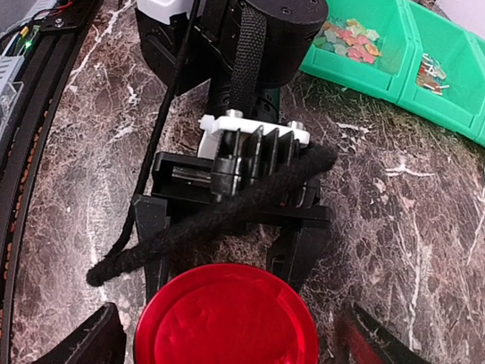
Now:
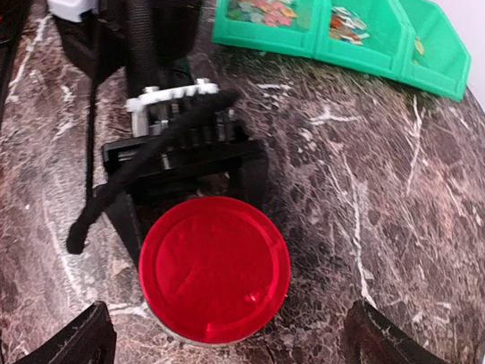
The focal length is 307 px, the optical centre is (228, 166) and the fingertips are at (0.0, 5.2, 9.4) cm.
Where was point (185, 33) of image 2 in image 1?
[291, 61]
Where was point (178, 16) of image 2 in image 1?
[285, 40]
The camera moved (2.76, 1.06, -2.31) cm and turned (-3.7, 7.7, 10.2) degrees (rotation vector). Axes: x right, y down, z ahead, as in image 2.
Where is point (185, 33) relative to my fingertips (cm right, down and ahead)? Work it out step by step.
In image 1: (291, 61)
Lens distortion: too large to triangulate
Estimated depth ~ 18.9 cm
Right of the camera ~ -2.8 cm
Down from the camera ~ -8.8 cm
From the fingertips = (right, down, depth) - fingertips = (-2.8, -8.8, 18.9) - (0.0, 5.2, 9.4) = (-2.8, -14.0, 9.5) cm
Is that point where the fingertips would close? no
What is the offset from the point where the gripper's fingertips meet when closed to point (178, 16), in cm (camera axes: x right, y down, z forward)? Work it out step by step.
In image 1: (285, 40)
Lens distortion: too large to triangulate
Estimated depth ~ 17.2 cm
Right of the camera ~ -3.1 cm
Down from the camera ~ -9.2 cm
From the fingertips = (right, down, depth) - fingertips = (-3.1, -9.2, 17.2) - (0.0, 5.2, 9.4) = (-3.1, -14.4, 7.8) cm
Is that point where the fingertips would close? no
